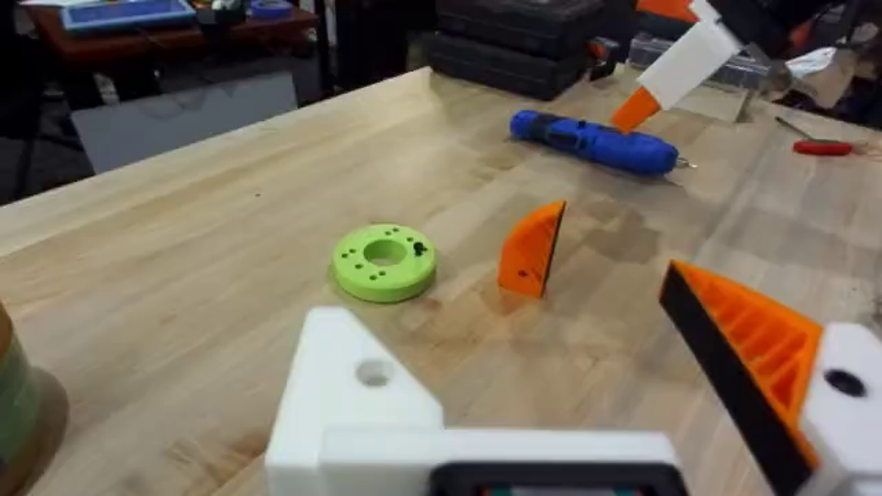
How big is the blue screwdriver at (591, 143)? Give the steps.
True size ≈ 20.8 cm
Endpoints: (509, 125), (677, 162)
Size in the image = sqrt((677 - 509)^2 + (162 - 125)^2) = 172 px
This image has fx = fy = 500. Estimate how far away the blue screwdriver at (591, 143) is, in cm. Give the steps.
Depth = focal length * true size / size in the image = 500 * 20.8 / 172 = 60.5 cm
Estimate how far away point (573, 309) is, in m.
0.42
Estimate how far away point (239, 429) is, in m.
0.32
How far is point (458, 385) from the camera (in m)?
0.35
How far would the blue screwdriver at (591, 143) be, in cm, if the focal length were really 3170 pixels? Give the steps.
Depth = focal length * true size / size in the image = 3170 * 20.8 / 172 = 383.3 cm
